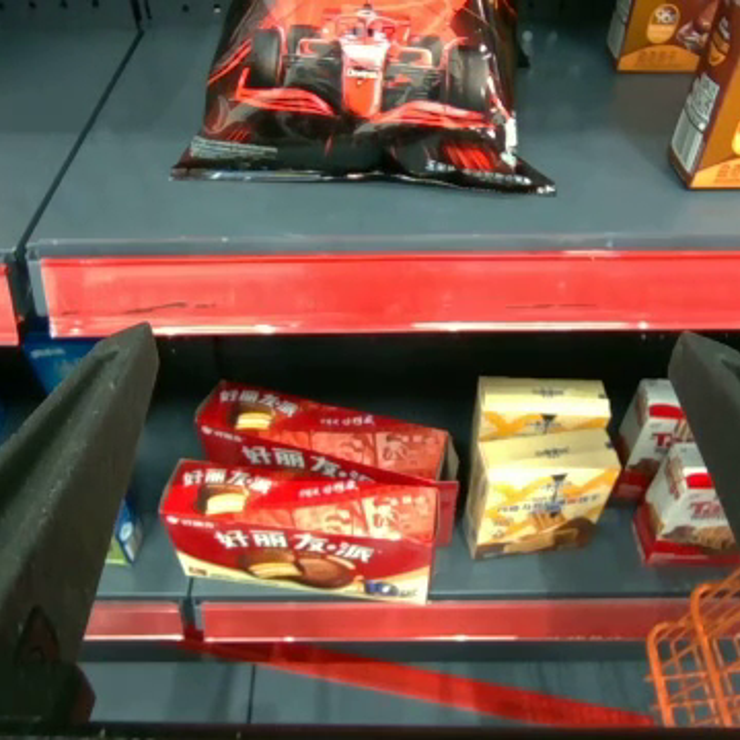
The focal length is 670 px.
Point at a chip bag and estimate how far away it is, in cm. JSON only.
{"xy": [358, 89], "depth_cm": 34.2}
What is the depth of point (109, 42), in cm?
51.7
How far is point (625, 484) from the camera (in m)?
0.751
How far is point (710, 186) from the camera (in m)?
0.390
